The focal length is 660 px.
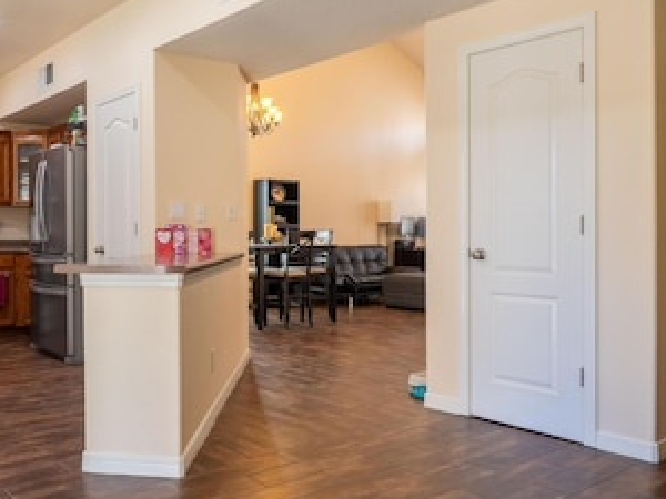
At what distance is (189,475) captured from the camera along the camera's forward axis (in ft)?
9.41

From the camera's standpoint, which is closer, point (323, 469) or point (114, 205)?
point (323, 469)

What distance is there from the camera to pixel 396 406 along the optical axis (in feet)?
13.8

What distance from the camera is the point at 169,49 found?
429 cm

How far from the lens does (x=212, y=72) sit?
15.4ft

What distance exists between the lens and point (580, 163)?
144 inches

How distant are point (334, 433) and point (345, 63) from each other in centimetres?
832

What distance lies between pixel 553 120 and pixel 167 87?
92.6 inches

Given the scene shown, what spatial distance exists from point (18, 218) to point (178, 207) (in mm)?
3474

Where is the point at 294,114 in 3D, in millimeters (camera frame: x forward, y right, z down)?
(10190, -649, -2075)

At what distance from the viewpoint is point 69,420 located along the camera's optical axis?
3563mm

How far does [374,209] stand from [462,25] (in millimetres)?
7333

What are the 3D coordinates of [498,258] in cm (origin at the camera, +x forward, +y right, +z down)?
(395, 87, 5)

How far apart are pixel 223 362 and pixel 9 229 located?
4099mm

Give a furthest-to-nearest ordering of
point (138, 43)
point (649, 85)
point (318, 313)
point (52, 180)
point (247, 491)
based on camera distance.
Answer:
point (318, 313) → point (52, 180) → point (138, 43) → point (649, 85) → point (247, 491)

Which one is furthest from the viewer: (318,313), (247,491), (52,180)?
(318,313)

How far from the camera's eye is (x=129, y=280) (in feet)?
9.35

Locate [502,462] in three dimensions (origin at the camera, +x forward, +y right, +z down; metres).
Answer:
(3.33, 0.75, 0.99)

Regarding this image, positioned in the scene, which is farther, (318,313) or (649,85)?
(318,313)

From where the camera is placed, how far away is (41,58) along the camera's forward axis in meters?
5.70

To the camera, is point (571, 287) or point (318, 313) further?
point (318, 313)

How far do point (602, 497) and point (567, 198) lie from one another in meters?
1.45

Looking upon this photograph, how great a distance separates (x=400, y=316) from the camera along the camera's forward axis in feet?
28.4
